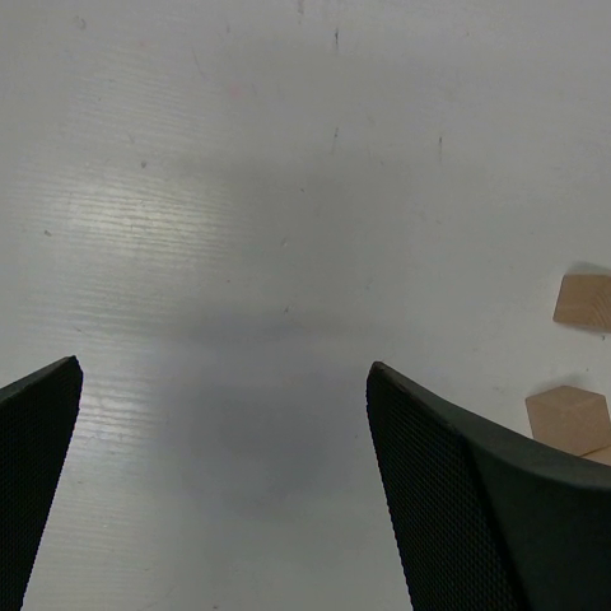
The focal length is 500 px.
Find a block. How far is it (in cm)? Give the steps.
Pixel: (600, 302)
Opposite edges: (595, 328), (605, 275)
Apparent size = √((605 − 595)² + (328 − 275)²) = 54 px
True size ≈ 3.0 cm
Distance from the camera = focal length × true size / apparent size = 500 × 3.0 / 54 = 27.8 cm
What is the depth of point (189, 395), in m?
0.288
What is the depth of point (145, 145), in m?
0.277
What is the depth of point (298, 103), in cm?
28.4
